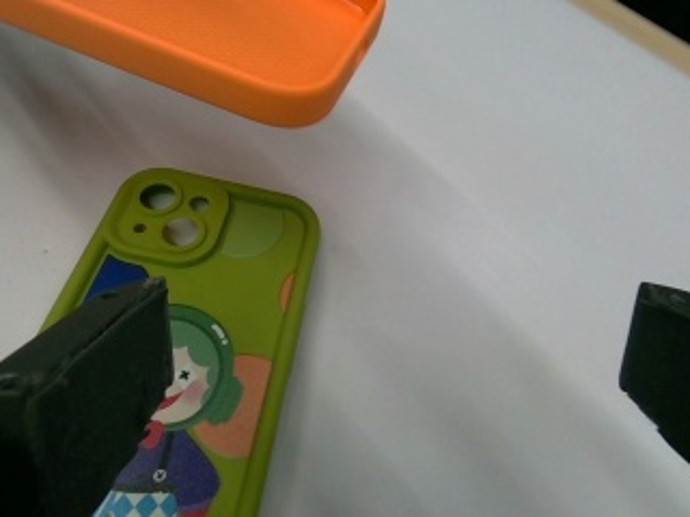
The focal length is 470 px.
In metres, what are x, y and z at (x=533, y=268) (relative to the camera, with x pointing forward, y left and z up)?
(0.194, -0.079, -0.004)

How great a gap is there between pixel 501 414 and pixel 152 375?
0.401ft

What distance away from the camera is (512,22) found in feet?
0.984

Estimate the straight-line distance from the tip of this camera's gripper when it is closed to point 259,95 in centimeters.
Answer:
5.5

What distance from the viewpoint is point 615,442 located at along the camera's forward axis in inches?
6.24

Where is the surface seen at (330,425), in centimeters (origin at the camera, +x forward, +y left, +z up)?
(14.8, 0.4, -5.3)

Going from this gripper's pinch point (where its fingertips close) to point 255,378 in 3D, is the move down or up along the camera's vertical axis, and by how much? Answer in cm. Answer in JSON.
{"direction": "down", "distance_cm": 2.8}

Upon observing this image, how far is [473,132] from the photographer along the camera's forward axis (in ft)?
0.771

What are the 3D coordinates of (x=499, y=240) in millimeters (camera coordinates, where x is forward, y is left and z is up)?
(199, -66, 8)

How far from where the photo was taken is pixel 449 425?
15.3 cm

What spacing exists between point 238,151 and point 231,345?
0.310ft

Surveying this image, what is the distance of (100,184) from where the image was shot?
184mm

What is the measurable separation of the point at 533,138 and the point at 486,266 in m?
0.090

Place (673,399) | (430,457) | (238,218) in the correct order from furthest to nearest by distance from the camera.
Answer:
(238,218) → (430,457) → (673,399)

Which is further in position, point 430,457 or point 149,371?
point 430,457

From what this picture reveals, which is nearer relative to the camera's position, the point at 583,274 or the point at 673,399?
the point at 673,399

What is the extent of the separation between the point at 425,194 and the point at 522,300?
0.061 meters

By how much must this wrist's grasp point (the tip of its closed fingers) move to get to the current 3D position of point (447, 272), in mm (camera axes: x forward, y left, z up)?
(74, -31, 3)

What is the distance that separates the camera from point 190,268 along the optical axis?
0.521 ft

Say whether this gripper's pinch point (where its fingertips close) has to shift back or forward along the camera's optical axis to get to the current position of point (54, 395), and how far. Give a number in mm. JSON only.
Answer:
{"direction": "back", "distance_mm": 56}

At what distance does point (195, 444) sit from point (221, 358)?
0.084 feet

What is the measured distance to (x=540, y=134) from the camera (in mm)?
242

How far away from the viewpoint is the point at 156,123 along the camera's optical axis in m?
0.206

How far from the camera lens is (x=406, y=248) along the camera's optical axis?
19.0 centimetres

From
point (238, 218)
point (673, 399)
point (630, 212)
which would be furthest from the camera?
point (630, 212)

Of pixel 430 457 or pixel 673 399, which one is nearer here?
pixel 673 399

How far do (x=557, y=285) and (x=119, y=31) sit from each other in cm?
17.4
